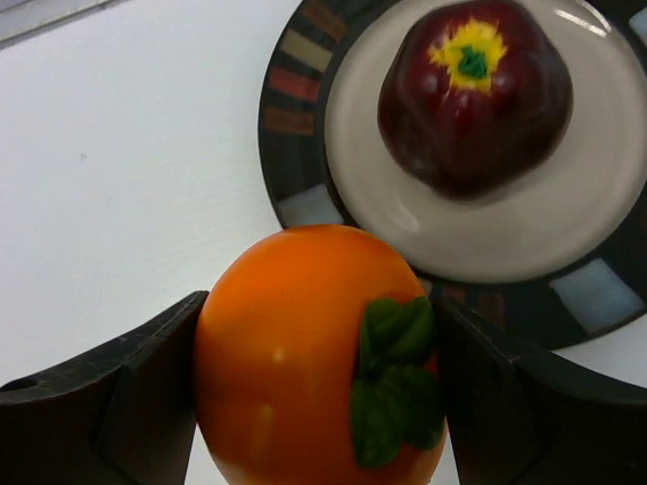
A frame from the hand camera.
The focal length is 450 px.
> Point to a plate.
302,83
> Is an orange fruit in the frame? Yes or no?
yes
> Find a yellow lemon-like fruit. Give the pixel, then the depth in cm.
I can't tell, because I don't see any yellow lemon-like fruit.
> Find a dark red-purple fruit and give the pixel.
474,88
